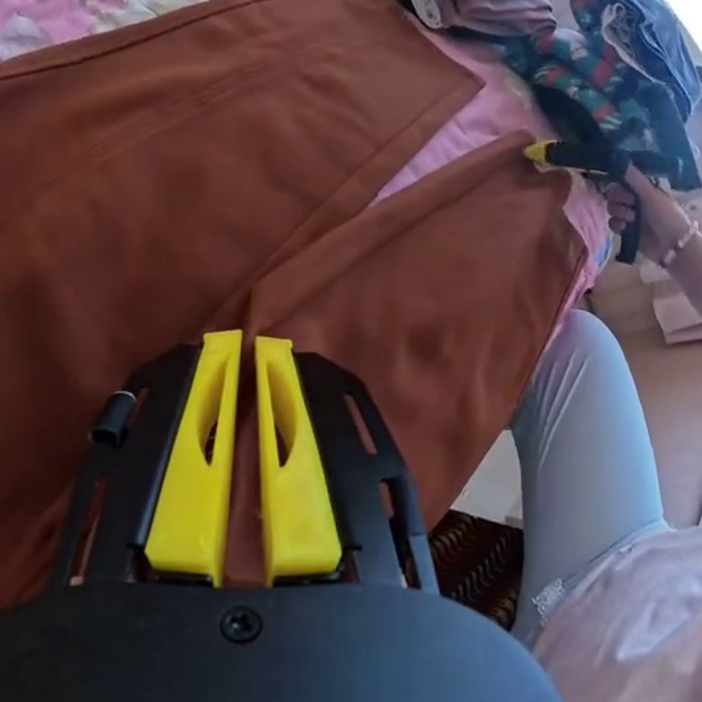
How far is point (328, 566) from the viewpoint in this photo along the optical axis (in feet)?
0.209

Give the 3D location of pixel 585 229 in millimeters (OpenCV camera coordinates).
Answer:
(325, -154, 448)

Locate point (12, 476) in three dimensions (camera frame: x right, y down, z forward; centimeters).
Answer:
(-15.3, 6.3, 12.0)

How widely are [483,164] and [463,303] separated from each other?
14.9cm

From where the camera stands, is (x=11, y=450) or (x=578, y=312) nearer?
(x=11, y=450)

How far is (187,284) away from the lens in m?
0.183

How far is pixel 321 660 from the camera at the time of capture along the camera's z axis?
0.145ft

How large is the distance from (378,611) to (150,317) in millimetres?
171

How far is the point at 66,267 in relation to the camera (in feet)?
0.485

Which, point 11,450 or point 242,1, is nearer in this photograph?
point 11,450

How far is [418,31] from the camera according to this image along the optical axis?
0.339 metres

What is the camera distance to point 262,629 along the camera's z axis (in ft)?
0.150

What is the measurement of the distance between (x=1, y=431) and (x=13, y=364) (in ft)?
0.112

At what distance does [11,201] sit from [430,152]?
1.043 ft

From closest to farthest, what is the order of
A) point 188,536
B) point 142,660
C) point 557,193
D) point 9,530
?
1. point 142,660
2. point 188,536
3. point 9,530
4. point 557,193

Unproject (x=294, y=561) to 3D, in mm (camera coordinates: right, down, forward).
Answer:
(-9, 39, 62)

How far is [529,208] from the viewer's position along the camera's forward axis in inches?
13.99

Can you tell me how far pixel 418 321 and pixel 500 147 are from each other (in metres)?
0.235

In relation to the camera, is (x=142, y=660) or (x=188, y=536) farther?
(x=188, y=536)

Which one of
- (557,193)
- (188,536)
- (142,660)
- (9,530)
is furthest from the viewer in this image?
(557,193)

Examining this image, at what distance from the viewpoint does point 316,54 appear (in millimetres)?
256

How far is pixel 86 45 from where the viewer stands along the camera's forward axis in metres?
0.161

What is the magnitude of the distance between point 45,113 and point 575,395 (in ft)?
1.896
